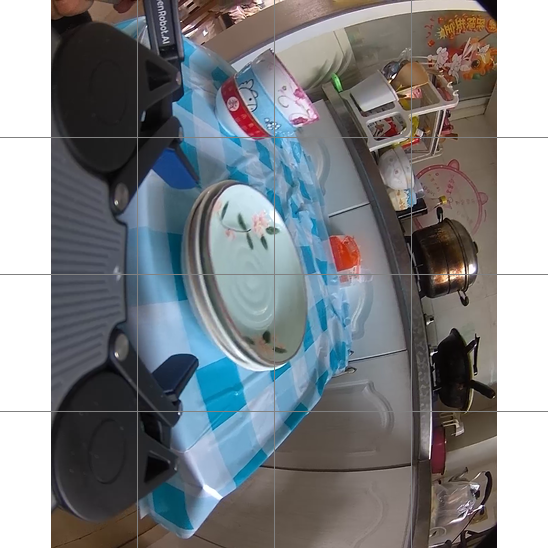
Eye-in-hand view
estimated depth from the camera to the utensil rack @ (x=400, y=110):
54.3 cm.
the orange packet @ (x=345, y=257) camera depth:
56.9 cm.
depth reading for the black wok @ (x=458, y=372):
57.7 cm.
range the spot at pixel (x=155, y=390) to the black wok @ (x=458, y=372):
88.4 cm.
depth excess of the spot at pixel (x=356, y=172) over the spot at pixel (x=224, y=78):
29.2 cm.
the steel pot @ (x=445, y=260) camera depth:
63.9 cm.
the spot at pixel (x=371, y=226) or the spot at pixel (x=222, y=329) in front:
The spot at pixel (x=222, y=329).
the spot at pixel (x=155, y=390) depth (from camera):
6.9 cm.
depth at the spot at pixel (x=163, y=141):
7.2 cm.
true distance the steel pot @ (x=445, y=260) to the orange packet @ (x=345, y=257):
38.5 cm.
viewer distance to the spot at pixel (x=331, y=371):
44.6 cm.
